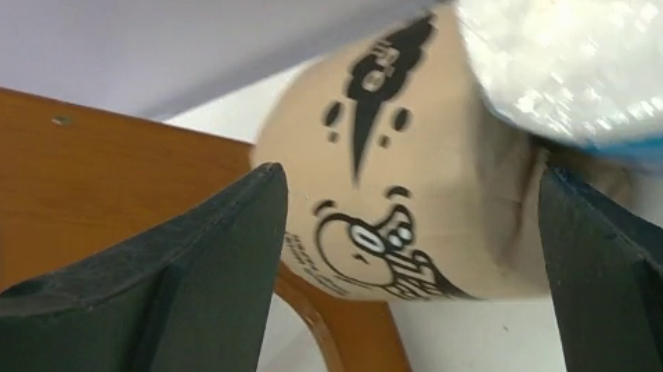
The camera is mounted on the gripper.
from the fingertips, is the roll at (413, 174) under 5.7 cm away
(yes/no)
Answer: yes
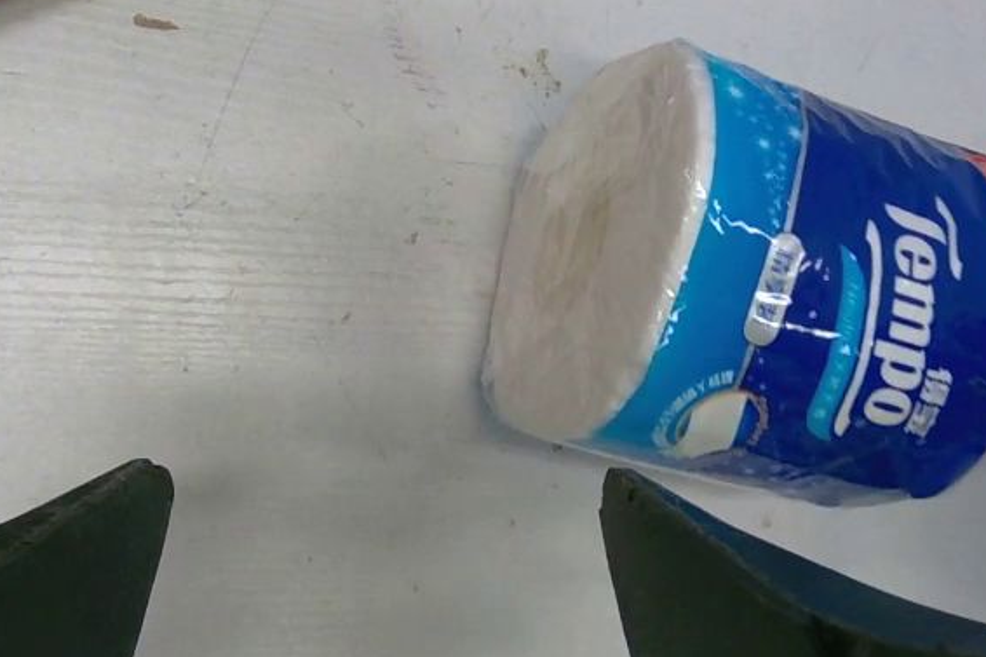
from the fingertips, is the plastic-wrapped blue-and-white roll under 20 cm away
(yes/no)
Answer: yes
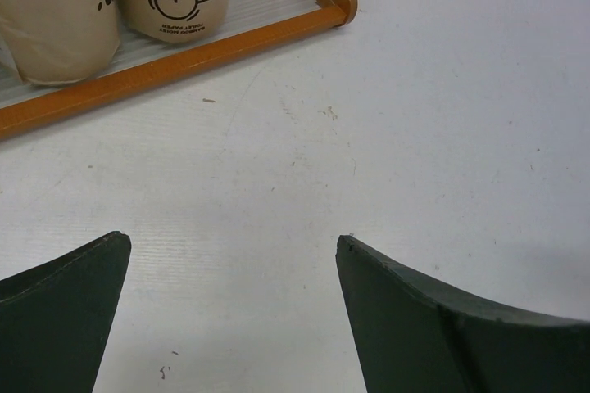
from the fingertips, is the plain-faced brown roll at (50, 38) under 9.6 cm away
(yes/no)
Answer: no
